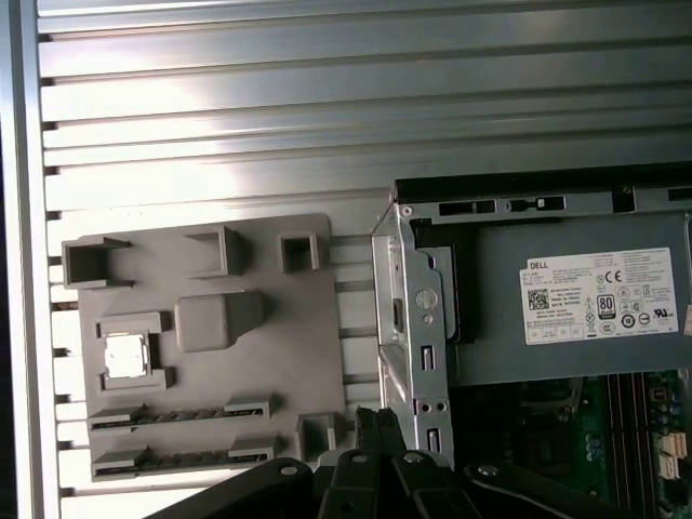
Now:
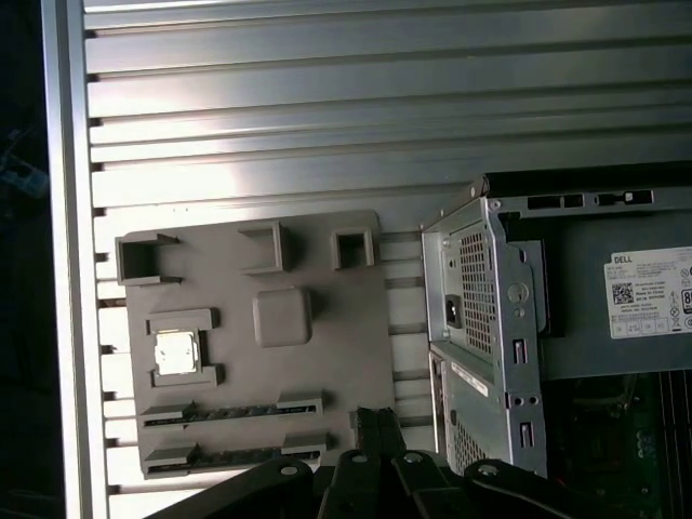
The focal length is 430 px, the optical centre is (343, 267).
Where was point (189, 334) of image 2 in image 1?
[139, 337]
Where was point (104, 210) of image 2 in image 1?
[58, 213]
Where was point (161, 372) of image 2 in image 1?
[111, 375]
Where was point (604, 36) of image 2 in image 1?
[557, 40]
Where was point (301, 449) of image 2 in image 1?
[248, 452]
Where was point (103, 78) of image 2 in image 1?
[59, 82]
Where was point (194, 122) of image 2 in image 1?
[147, 126]
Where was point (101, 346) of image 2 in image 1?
[54, 349]
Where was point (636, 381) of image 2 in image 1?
[582, 384]
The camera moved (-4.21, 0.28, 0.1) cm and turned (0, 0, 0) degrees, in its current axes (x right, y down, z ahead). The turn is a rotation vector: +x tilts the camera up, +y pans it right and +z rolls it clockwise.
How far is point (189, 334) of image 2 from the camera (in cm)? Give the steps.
Same point in image 1: (139, 337)
Lens distortion: small
Corrected for the turn = (139, 337) rotated by (0, 0, 0) degrees = (139, 337)
Shift in x = 139 - 189 = -50 px
Pixels from centre = 139 - 343 = -204 px
Depth = (focal length * move right - pixels from centre * move ahead) / shift = (430 * (-4.21) - (-204) * 0.1) / (-50) = (-1810.3 - (-20.4)) / (-50) = -1789.9 / (-50) = 35.8 cm
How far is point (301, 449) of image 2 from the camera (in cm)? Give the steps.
Same point in image 1: (248, 452)
Lens distortion: small
Corrected for the turn = (248, 452) rotated by (0, 0, 0) degrees = (248, 452)
Shift in x = 248 - 301 = -53 px
Pixels from centre = 248 - 343 = -95 px
Depth = (focal length * move right - pixels from centre * move ahead) / shift = (430 * (-4.21) - (-95) * 0.1) / (-53) = (-1810.3 - (-9.5)) / (-53) = -1800.8 / (-53) = 34.0 cm
